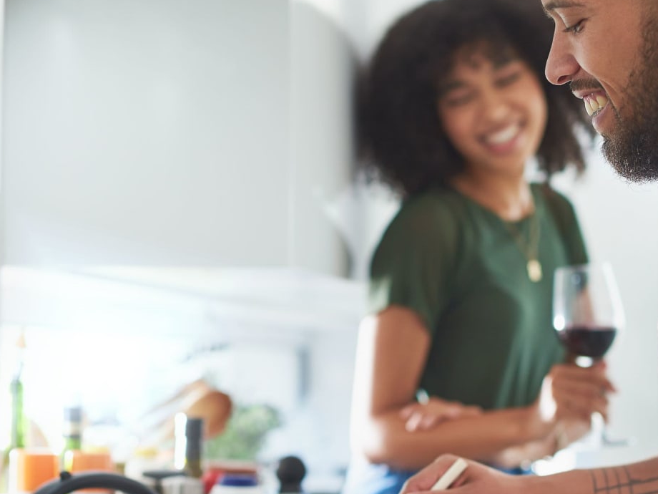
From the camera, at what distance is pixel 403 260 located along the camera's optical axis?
2044 mm

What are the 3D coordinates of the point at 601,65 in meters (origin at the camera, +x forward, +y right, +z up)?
(1.03, 0.23, 0.15)

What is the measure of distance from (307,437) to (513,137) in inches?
56.1

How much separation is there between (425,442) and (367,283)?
351 mm

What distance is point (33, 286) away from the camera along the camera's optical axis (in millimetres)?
1833

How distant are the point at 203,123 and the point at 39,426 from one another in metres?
0.70

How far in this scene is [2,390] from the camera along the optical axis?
6.63ft

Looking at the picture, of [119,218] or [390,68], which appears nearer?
[119,218]

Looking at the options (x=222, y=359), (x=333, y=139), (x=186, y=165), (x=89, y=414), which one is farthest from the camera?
(x=222, y=359)

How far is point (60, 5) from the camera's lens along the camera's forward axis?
5.29 ft

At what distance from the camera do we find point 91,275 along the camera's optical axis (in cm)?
172

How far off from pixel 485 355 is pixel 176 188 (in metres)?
0.74

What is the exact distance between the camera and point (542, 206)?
2.38m

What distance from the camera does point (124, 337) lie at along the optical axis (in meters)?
2.53

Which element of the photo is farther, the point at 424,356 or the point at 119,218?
the point at 424,356

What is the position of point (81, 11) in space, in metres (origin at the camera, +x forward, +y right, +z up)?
(1.61, -0.33, 0.31)

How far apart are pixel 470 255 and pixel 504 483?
0.89 metres

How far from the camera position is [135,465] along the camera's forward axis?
1.82 metres

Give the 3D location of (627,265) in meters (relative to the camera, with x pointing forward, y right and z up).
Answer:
(3.11, 0.75, -0.05)

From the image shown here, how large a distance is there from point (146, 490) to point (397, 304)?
2.66 ft

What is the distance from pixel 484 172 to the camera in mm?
2289

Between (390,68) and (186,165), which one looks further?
(390,68)

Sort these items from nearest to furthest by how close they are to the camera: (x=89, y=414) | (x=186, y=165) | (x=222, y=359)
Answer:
1. (x=186, y=165)
2. (x=89, y=414)
3. (x=222, y=359)
